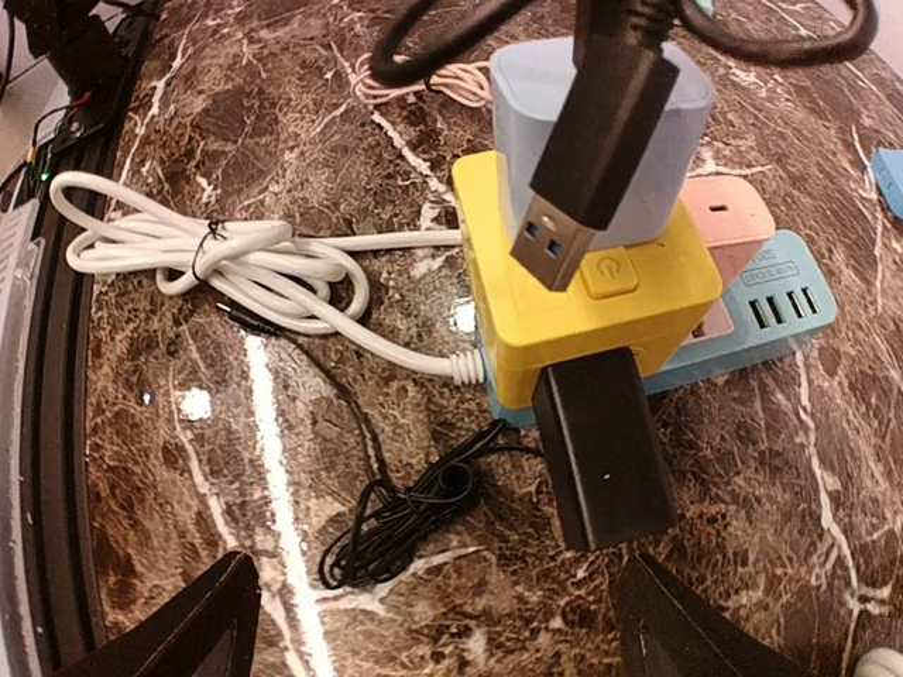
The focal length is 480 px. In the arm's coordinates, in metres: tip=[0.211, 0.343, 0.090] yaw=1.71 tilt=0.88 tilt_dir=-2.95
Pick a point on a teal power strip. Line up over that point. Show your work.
Teal power strip: pixel (779, 302)
Where the gripper would land: (456, 569)
Offset right in the image ≈ 0.137 m
Offset up in the image ≈ 0.090 m
Image right, in the arm's axes = (cos(yaw), sin(yaw)) = (cos(1.71), sin(1.71)) = (-0.139, 0.990)
Image up, in the arm's axes = (-sin(yaw), cos(yaw)) = (-0.990, -0.139)
Move = offset right × image right + offset up × image up = 0.137 × (-0.139, 0.990) + 0.090 × (-0.990, -0.139) = (-0.108, 0.123) m
New position = tip + move = (0.211, 0.343) + (-0.108, 0.123) = (0.103, 0.466) m
Distance to move = √((-0.108)² + 0.123²) = 0.164 m
Already lined up (within 0.02 m)? 0.164 ≥ 0.02, so no
